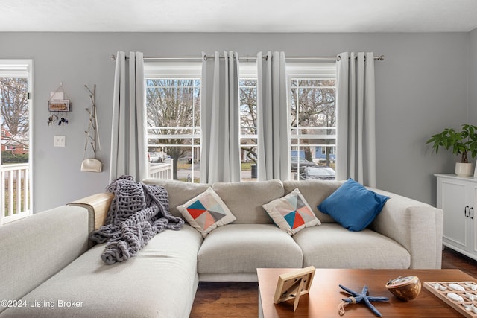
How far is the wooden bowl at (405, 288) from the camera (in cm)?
109.0
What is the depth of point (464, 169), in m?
2.56
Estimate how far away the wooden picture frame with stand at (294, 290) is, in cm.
105.9
